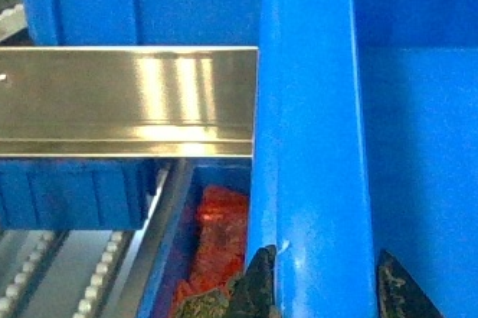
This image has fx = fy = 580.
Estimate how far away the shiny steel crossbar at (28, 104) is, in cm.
48.6
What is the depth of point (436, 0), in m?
0.283
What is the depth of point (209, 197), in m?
1.031
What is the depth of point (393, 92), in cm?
29.4
